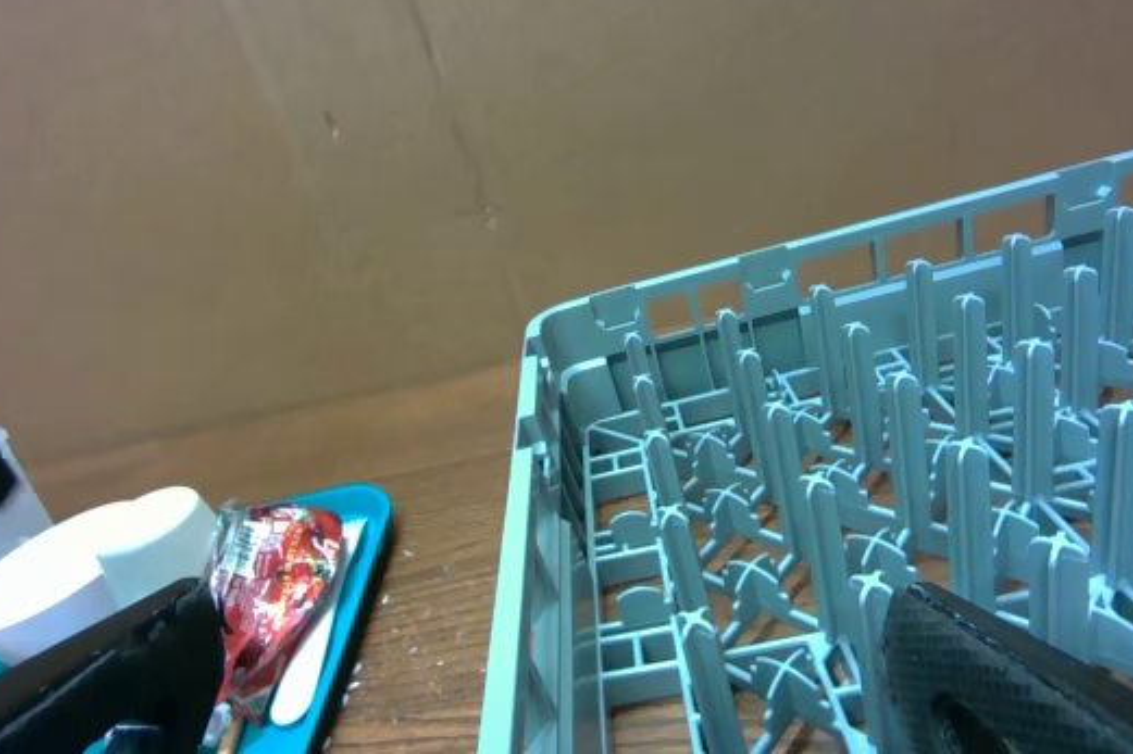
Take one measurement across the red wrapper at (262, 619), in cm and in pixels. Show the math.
Real span ≈ 11.6 cm
Opposite edges: (243, 710), (288, 505)
Apparent span = √((288 − 243)² + (710 − 505)²) = 210 px
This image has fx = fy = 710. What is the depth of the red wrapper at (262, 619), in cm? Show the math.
Distance from the camera = focal length × real span / apparent span = 710 × 11.6 / 210 = 39.2 cm
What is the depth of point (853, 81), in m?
0.53
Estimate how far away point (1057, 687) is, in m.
0.06
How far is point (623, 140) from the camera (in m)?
0.56
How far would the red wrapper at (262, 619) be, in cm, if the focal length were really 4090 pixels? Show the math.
Distance from the camera = focal length × real span / apparent span = 4090 × 11.6 / 210 = 225.9 cm
